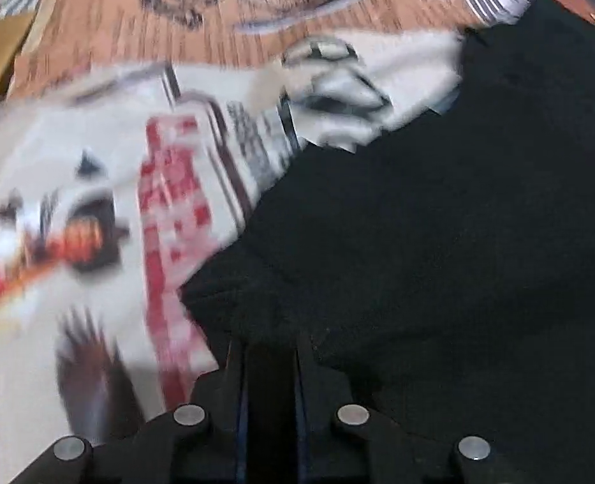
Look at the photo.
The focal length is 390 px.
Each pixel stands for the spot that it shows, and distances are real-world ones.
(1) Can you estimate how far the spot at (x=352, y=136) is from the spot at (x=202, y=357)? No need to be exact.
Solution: 14 centimeters
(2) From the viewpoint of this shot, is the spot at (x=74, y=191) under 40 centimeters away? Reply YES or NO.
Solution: YES
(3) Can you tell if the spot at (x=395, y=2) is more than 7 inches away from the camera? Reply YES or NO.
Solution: YES
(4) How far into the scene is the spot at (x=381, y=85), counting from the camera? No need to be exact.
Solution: 22 centimeters
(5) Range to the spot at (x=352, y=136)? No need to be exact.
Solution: 21 centimeters
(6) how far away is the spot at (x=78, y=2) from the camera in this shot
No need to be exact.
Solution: 28 centimeters
